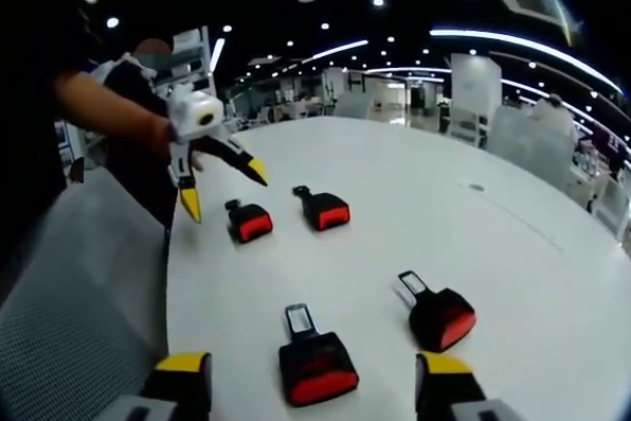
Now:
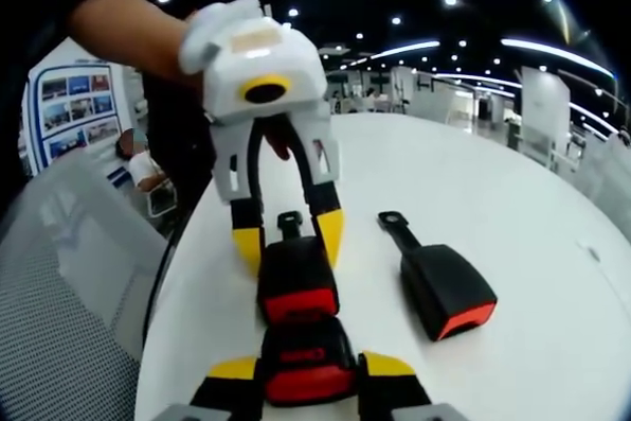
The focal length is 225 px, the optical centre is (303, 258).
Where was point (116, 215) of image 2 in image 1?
[133, 209]
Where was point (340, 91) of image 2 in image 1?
[272, 99]
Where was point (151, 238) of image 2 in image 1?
[156, 225]
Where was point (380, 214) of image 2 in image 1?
[294, 188]
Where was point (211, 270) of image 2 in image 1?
[200, 232]
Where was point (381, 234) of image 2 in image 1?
[294, 198]
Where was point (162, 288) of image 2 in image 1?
[171, 248]
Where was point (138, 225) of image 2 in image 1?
[146, 216]
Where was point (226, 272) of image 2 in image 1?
[210, 230]
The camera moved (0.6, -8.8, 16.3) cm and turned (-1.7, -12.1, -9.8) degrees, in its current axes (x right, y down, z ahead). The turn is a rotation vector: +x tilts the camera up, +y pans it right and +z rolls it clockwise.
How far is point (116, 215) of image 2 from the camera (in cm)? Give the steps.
In image 1: (133, 209)
Lens distortion: too large to triangulate
Depth ≈ 18.5 cm
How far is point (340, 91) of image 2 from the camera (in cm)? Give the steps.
In image 1: (272, 99)
Lens distortion: too large to triangulate
Depth ≈ 455.6 cm
